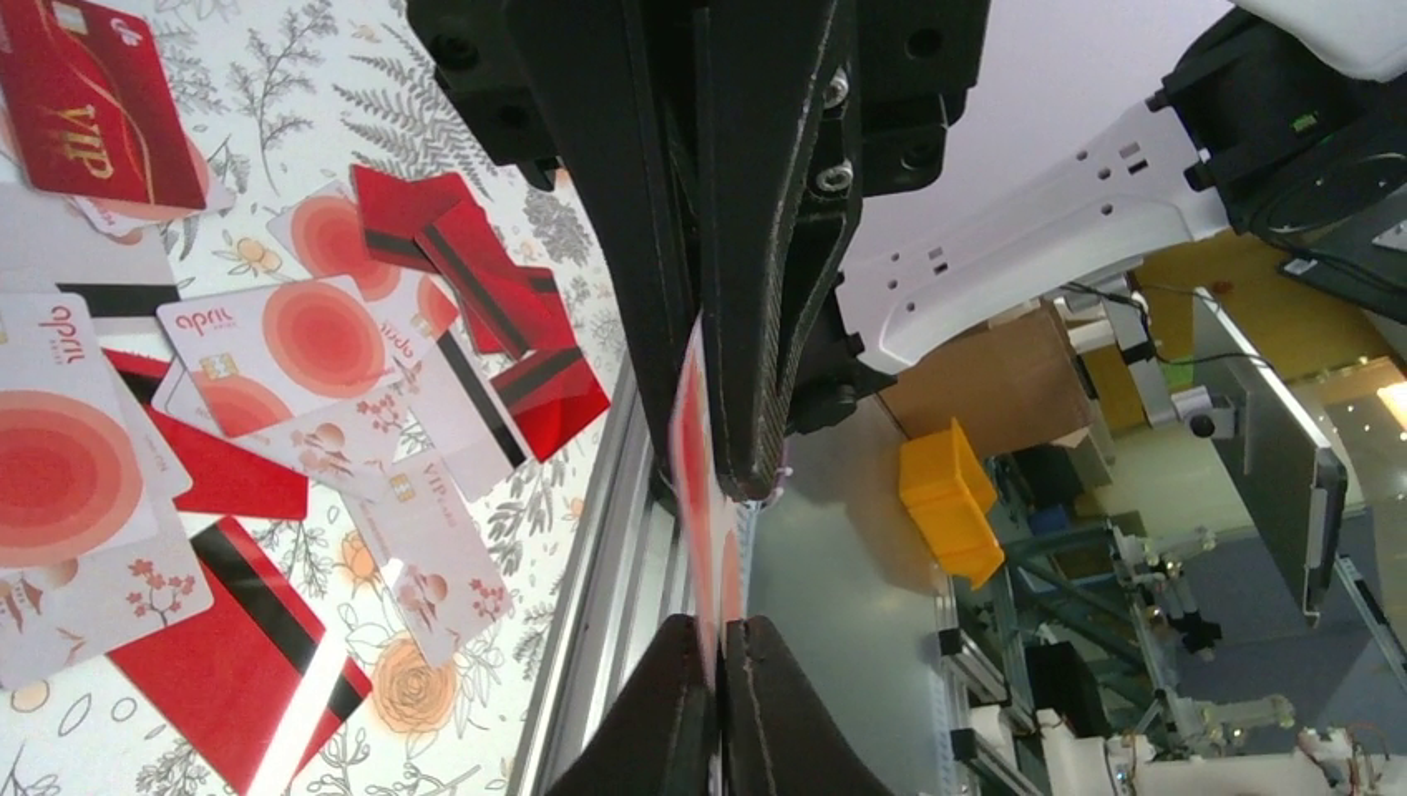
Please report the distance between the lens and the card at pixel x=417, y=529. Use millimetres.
315 millimetres
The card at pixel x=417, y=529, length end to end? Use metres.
0.083 metres
